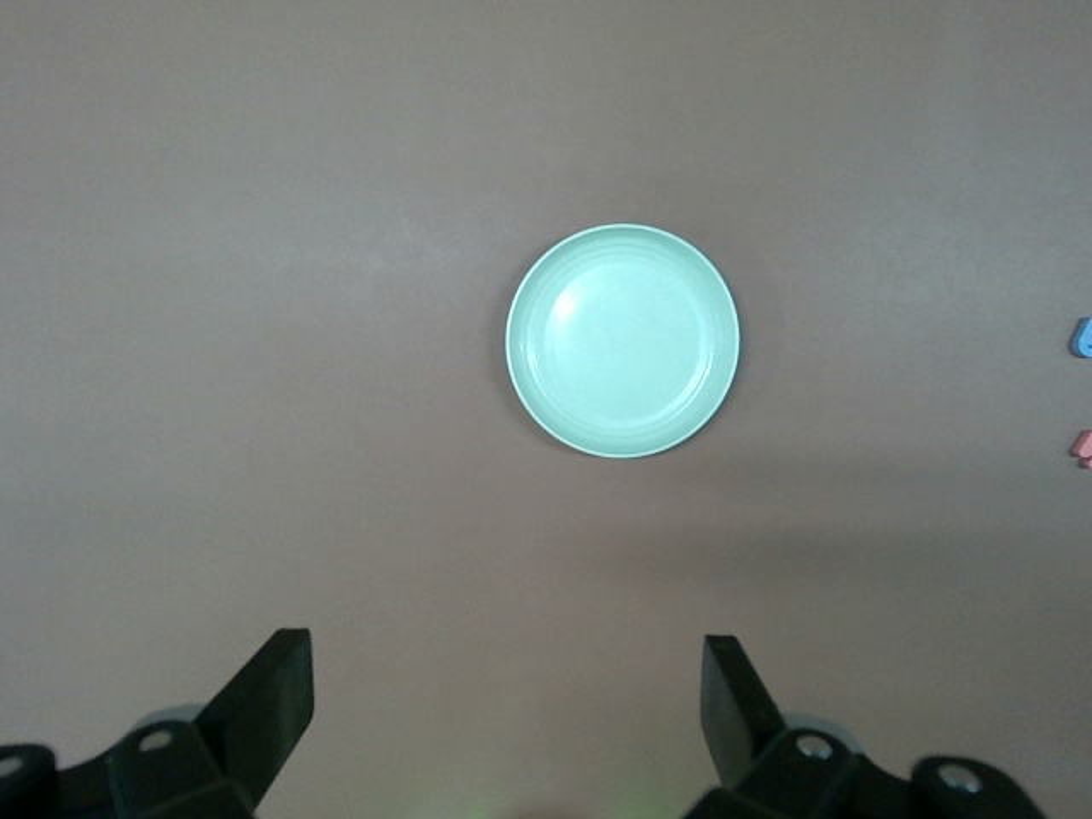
Prompt: Tell me the width of the pale mint-green plate at (x=623, y=323) in the real world.
(a) 0.12 m
(b) 0.08 m
(c) 0.20 m
(d) 0.32 m
Response: (c) 0.20 m

